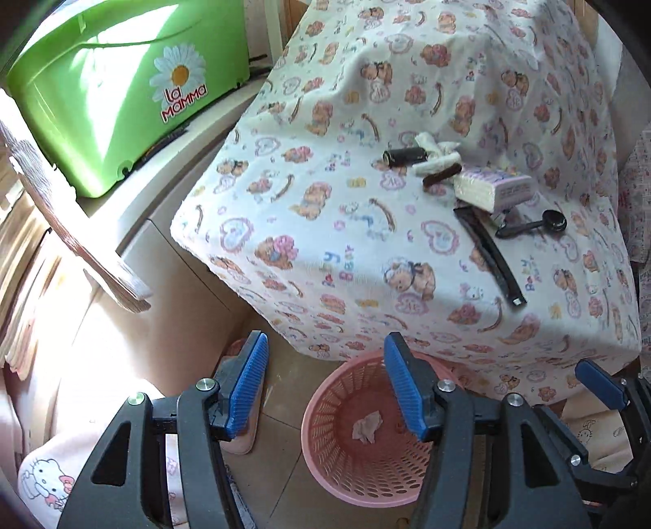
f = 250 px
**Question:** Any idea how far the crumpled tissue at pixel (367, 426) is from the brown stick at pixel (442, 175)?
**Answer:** about 48.5 cm

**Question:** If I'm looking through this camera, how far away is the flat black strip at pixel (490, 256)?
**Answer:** about 16.7 cm

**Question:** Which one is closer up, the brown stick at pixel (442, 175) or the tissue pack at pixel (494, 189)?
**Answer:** the tissue pack

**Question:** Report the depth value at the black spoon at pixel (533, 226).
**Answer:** about 17.8 cm

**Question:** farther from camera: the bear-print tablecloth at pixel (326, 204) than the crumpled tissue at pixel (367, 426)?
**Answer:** nope

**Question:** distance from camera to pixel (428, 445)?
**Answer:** about 33.7 cm

